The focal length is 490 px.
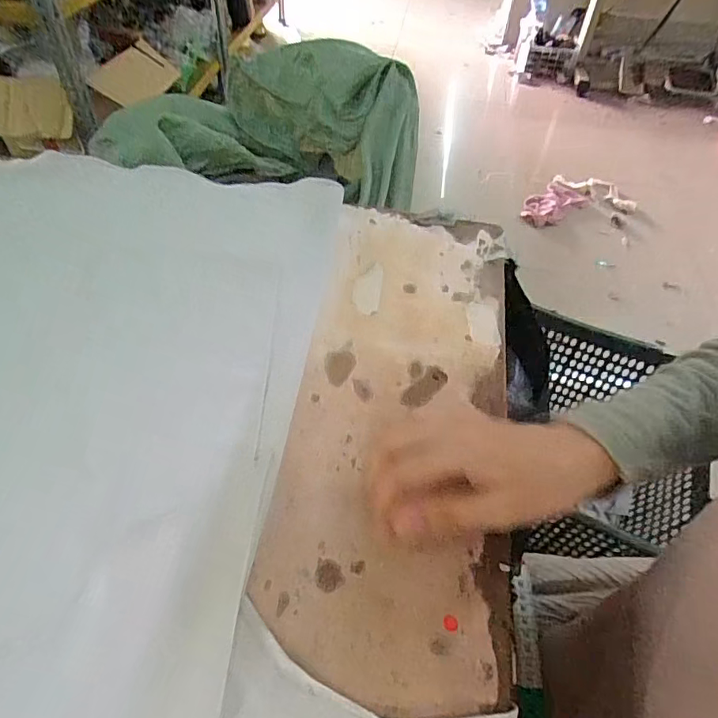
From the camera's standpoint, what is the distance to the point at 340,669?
9.62 inches

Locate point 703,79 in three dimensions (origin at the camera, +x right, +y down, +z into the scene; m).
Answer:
(1.476, -1.198, 2.108)

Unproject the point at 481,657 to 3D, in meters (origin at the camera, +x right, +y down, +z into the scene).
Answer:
(0.063, 0.153, 0.253)

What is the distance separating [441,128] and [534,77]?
595mm

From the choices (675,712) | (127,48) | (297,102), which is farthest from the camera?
(127,48)

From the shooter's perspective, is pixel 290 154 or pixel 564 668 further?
pixel 290 154

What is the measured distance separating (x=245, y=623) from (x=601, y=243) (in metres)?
1.706

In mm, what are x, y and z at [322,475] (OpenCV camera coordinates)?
(-23, 74, 310)

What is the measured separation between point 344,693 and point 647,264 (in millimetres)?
1704

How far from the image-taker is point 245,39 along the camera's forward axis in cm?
239.0

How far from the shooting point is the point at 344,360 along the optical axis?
36.5 cm

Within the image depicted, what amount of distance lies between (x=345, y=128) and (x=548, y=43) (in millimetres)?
2059

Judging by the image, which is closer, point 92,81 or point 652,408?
point 652,408

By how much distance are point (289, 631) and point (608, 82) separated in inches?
112.83

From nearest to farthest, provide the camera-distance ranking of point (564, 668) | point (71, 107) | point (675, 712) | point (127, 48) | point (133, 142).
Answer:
point (675, 712), point (564, 668), point (133, 142), point (71, 107), point (127, 48)

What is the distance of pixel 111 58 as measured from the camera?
1436mm

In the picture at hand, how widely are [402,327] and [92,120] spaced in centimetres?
130.9

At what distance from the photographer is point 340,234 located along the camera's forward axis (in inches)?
17.81

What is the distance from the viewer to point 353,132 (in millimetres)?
807

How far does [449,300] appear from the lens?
1.357 feet

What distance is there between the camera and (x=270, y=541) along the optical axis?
0.282 metres

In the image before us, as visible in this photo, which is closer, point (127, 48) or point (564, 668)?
point (564, 668)

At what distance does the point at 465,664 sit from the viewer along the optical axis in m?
0.251
